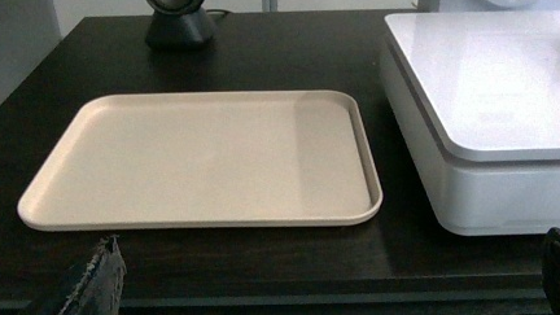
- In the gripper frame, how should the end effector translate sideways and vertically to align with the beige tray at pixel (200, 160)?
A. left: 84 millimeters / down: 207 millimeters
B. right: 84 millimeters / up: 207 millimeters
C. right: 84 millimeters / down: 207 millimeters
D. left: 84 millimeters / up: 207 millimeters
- A
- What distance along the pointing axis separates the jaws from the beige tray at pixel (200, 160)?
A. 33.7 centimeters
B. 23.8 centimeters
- A
